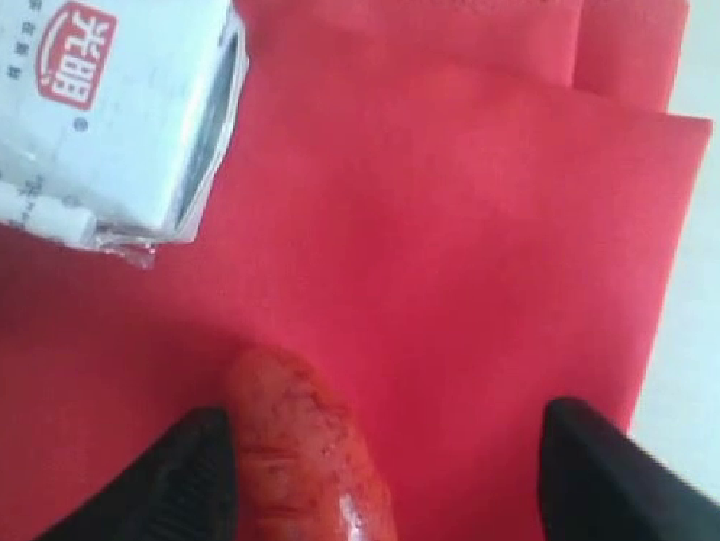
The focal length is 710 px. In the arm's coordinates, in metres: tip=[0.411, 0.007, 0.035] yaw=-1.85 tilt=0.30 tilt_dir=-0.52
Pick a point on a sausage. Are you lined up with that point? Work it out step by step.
Sausage: pixel (315, 502)
Going straight down, the gripper lands at: (366, 390)
Error right in the picture ≈ -0.012 m
Error up in the picture ≈ -0.017 m
Picture right, in the arm's axes = (cos(yaw), sin(yaw)) = (cos(-1.85), sin(-1.85)) = (-0.276, -0.961)
Picture up, in the arm's axes = (-sin(yaw), cos(yaw)) = (0.961, -0.276)
Move = error right × picture right + error up × picture up = -0.012 × (-0.276, -0.961) + (-0.017) × (0.961, -0.276) = (-0.013, 0.016) m
New position = tip + move = (0.411, 0.007) + (-0.013, 0.016) = (0.398, 0.023) m
Length of the move = √((-0.013)² + 0.016²) = 0.021 m
Lined up (within 0.02 m)? 0.021 ≥ 0.02, so no
